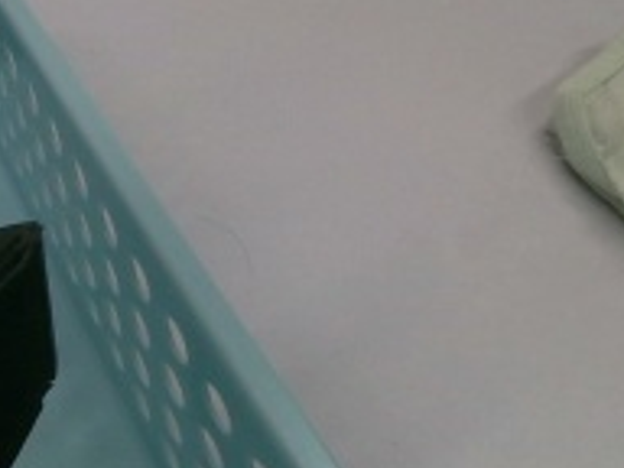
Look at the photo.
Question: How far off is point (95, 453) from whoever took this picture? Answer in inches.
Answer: Point (95, 453) has a depth from the camera of 7.0 inches.

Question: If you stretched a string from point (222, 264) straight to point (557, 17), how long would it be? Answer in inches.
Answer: From point (222, 264) to point (557, 17) it is 8.8 inches.

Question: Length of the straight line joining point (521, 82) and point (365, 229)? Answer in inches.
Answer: distance from point (521, 82) to point (365, 229) is roughly 4.6 inches

